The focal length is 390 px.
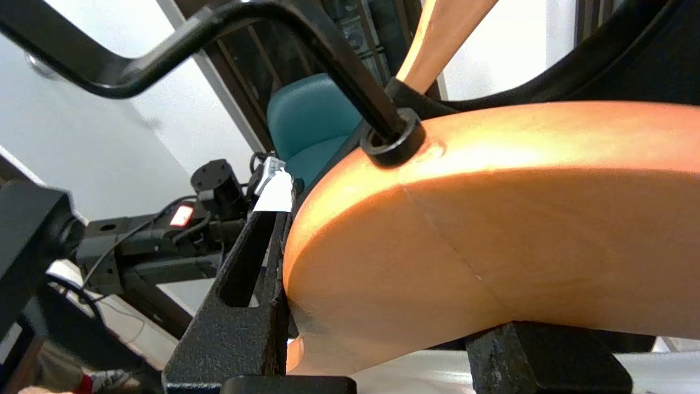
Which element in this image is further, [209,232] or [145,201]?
[145,201]

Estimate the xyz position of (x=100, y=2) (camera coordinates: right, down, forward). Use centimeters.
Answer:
(-81.8, -63.9, 125.4)

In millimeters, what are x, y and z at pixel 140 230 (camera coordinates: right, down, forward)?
(-293, 47, 537)

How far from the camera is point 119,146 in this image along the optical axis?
137.2cm

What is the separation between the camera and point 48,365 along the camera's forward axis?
1.408m

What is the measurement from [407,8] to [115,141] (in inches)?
47.21

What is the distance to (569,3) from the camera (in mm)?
1338

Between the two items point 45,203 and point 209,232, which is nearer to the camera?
point 45,203

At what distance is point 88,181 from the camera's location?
1193 millimetres

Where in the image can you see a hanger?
(493, 224)

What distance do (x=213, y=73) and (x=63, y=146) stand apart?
1.963ft

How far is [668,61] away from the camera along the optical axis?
28.6 centimetres

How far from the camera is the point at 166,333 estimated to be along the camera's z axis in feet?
4.929

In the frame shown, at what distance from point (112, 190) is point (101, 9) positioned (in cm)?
59.9

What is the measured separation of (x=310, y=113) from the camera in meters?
1.522

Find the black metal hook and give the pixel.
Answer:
[321, 45]

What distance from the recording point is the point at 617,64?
0.281 metres

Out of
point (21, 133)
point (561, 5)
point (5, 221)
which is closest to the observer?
point (5, 221)

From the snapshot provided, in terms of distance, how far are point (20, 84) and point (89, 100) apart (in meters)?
0.236
